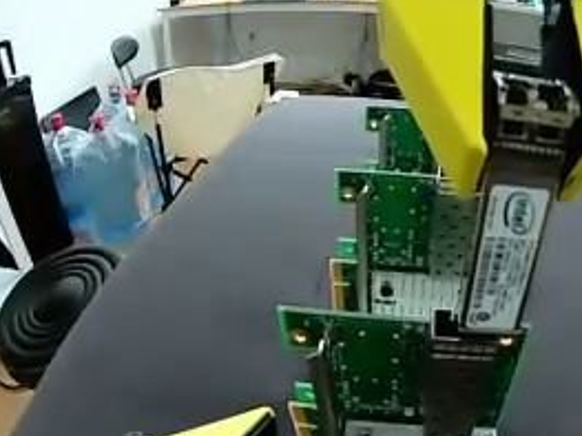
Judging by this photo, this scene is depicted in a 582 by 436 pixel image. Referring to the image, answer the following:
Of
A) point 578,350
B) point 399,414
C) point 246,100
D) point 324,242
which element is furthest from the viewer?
point 246,100

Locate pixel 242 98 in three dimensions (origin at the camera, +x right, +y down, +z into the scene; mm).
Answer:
(-171, -377, 1467)

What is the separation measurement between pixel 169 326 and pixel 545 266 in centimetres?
30.0

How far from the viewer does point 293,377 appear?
28.0 centimetres

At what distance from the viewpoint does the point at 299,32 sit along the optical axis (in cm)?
301.3

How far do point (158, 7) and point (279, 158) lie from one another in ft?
8.42

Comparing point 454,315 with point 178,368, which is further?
point 178,368

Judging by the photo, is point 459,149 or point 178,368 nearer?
point 459,149

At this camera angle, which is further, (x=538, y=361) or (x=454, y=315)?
(x=538, y=361)

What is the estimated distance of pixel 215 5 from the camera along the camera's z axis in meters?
2.52

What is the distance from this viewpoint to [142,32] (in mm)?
2611

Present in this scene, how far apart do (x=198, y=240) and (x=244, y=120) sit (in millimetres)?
1163

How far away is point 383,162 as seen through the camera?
0.828 feet

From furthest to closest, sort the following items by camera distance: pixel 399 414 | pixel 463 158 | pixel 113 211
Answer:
1. pixel 113 211
2. pixel 399 414
3. pixel 463 158

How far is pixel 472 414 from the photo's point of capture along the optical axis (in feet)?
0.36

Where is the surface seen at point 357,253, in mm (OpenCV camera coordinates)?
(28, 15, 193)

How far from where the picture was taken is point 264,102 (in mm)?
1531

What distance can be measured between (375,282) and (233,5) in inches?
103.71

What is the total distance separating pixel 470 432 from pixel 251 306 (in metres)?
0.24

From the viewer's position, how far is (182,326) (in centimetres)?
33.0

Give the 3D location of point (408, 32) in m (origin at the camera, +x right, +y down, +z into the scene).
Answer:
(0.025, -0.044, 0.100)

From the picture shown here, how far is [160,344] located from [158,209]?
5.575ft

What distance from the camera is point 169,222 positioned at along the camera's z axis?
453mm
